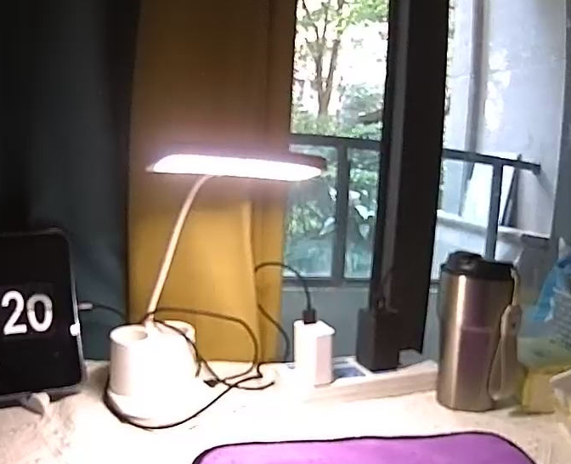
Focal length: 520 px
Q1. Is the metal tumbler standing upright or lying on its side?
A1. The tumbler is standing upright.

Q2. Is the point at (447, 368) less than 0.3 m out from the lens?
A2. no

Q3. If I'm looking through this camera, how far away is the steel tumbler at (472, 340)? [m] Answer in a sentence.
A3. Judging by eye, the steel tumbler at (472, 340) is 0.504 m from the camera.

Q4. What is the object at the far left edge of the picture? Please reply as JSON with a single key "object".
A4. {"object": "a dark-screened device, like a tablet, showing large white digits"}

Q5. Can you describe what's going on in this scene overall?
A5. This is a cluttered tabletop beside a window, with a lamp, a screen showing large digits, a power strip with chargers, a metal tumbler and something flat and purple at the front. Dark and mustard-yellow curtains hang behind it, and greenery and a railing can be seen outside.

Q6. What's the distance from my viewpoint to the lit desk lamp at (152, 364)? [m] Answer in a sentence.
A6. The lit desk lamp at (152, 364) appears at a camera distance of 0.501 m.

